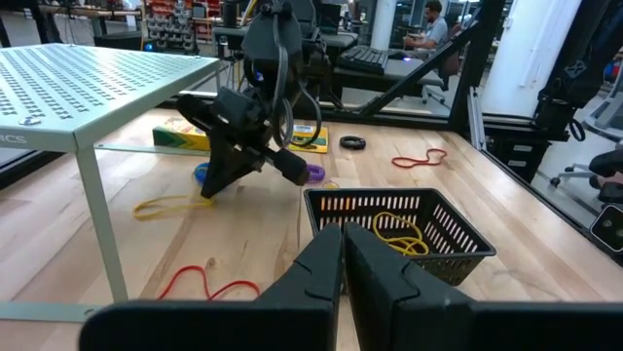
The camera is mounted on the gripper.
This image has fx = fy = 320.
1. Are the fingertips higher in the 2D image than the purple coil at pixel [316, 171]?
no
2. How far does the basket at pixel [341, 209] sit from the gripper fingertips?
24cm
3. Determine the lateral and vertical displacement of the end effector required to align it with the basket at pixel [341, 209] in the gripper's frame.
right: 2cm, down: 10cm
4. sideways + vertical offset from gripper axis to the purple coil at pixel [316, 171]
left: 1cm, down: 10cm
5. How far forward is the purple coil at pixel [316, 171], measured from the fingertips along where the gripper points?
38cm
